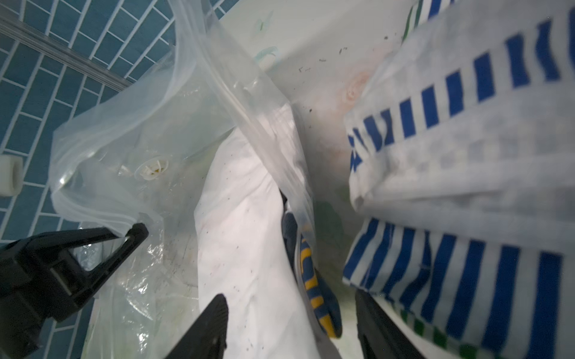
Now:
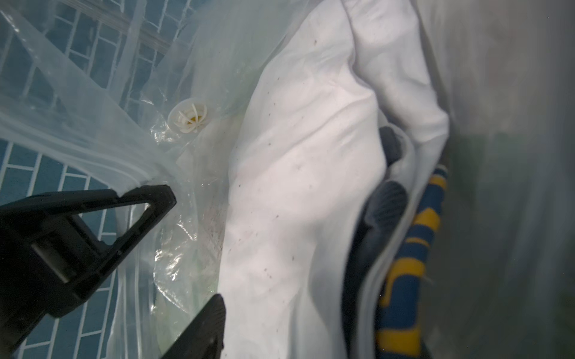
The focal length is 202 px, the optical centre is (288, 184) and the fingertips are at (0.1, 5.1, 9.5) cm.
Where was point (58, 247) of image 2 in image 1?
[65, 270]
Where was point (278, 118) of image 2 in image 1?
[233, 180]
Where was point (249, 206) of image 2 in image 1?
[215, 245]
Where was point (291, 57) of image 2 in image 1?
[240, 142]
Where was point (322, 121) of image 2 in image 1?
[261, 180]
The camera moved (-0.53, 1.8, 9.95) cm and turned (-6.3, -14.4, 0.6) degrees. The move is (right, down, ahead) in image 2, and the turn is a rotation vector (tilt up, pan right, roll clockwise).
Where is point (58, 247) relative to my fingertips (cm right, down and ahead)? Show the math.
In image 1: (65, 270)
Lens distortion: small
With the camera's turn undone = (65, 270) rotated by (6.3, 14.4, -0.6) degrees = (160, 233)
Disparity in x = 160 - 58 = 102 px
Pixels from centre = 160 - 288 = -128 px
Depth = (focal length × move right - pixels from centre × move ahead) / disparity = (202 × (-0.53) - (-128) × 9.95) / 102 = (-107.06 - (-1273.6)) / 102 = 1166.54 / 102 = 11.4 cm
Right of the camera ≈ -13.1 cm
Down from the camera ≈ 3.3 cm
Offset = (right, down, depth) - fingertips = (-13.1, 3.3, 11.4) - (0.1, 5.1, 9.5) = (-13.2, -1.8, 1.9) cm
Between the fingers? no
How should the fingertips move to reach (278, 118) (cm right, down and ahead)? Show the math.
In image 1: (233, 180)
Lens distortion: small, but non-square pixels can throw off triangulation
Estimated depth ≈ 15.9 cm
Right of the camera ≈ -0.8 cm
Down from the camera ≈ -4.8 cm
Offset = (right, down, depth) - fingertips = (-0.8, -4.8, 15.9) - (0.1, 5.1, 9.5) = (-0.9, -9.9, 6.4) cm
Between the fingers? no
